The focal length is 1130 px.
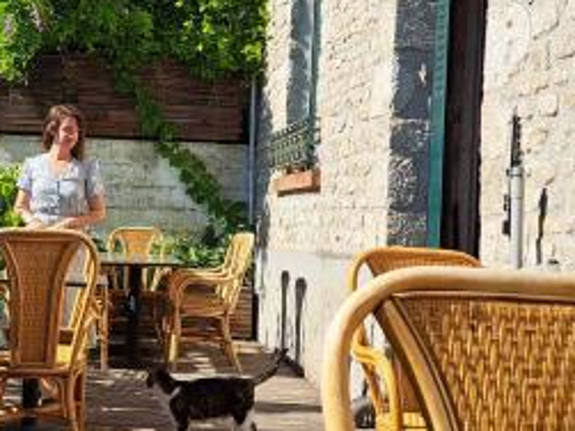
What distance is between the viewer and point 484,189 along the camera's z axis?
4.72 m

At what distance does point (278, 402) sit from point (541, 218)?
8.44 feet

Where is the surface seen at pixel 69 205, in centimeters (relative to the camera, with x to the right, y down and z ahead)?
(-111, -5, 572)

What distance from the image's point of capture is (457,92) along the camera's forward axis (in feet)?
19.4

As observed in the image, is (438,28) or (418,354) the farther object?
(438,28)

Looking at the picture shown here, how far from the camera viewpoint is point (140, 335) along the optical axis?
9.02 meters

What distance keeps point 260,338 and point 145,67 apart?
257 cm

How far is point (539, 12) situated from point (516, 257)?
0.90m

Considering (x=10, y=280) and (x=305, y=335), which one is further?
(x=305, y=335)

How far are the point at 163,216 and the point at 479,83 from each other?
182 inches

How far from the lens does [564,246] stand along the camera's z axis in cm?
392

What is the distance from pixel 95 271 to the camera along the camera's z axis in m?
4.17

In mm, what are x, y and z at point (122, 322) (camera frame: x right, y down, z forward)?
(-1291, 837, 8775)

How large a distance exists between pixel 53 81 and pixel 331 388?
861cm

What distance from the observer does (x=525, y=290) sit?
1.45m

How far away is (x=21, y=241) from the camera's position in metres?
4.08

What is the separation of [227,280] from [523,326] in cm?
594

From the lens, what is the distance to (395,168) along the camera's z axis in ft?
19.2

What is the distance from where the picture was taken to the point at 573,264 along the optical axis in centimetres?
385

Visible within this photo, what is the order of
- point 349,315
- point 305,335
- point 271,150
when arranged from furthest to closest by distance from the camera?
point 271,150 → point 305,335 → point 349,315

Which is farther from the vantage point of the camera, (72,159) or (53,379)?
(72,159)

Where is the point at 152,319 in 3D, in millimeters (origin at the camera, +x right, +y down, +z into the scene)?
(-1081, 836, 8991)

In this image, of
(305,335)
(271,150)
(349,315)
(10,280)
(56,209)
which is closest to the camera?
(349,315)
